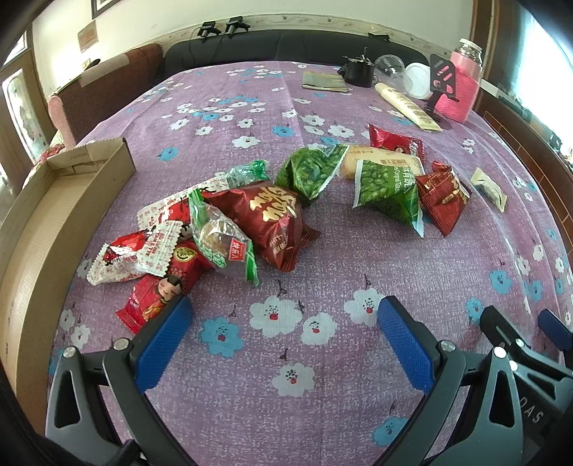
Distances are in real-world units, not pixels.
I want to know how far pixel (x=355, y=147) is from pixel (x=462, y=295).
approx. 0.146m
What depth does the camera see pixel (x=390, y=209) at?
approx. 0.142m
What's the z-distance of pixel (x=227, y=115) from the camera?
approx. 0.235m
